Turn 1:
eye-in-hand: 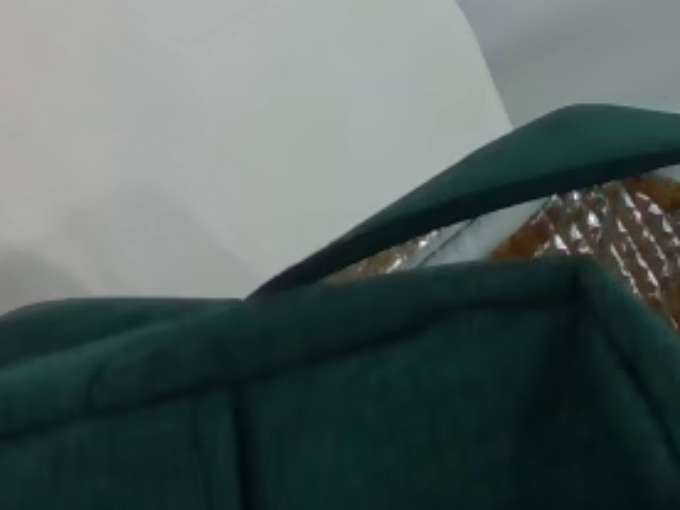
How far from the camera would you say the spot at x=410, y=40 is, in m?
0.762
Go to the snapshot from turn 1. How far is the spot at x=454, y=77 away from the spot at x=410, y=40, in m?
0.053
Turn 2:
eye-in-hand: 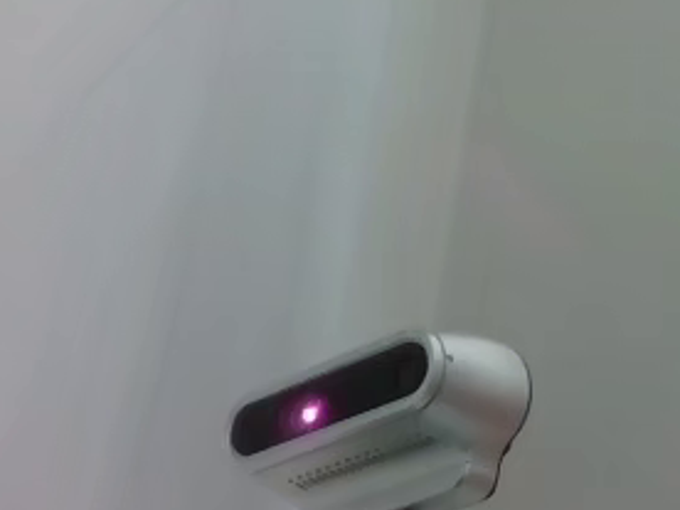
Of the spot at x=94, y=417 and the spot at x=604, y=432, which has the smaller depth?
spot at x=94, y=417
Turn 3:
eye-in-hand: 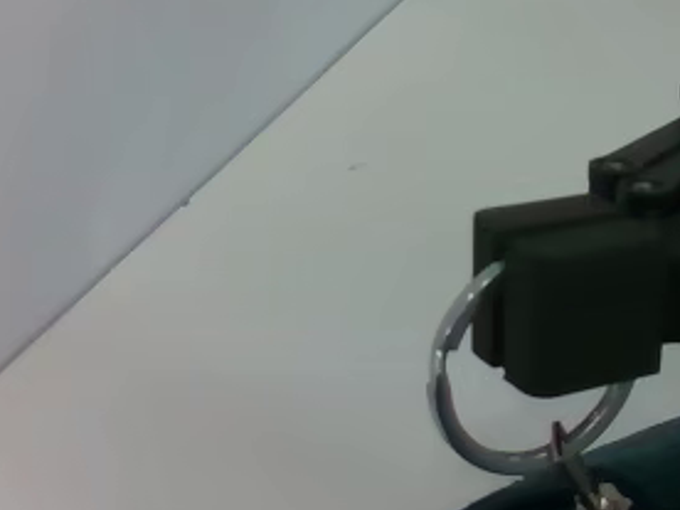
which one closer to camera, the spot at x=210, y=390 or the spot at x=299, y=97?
spot at x=210, y=390
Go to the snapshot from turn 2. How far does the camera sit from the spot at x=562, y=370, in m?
1.473
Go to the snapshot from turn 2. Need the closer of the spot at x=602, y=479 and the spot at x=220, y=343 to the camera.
spot at x=220, y=343
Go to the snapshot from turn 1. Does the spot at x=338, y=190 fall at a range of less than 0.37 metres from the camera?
Nope.
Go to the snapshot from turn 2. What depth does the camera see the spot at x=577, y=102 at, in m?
1.524
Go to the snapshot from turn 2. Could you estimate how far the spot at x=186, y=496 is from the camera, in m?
1.065
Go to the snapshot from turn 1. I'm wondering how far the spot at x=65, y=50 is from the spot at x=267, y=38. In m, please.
0.152
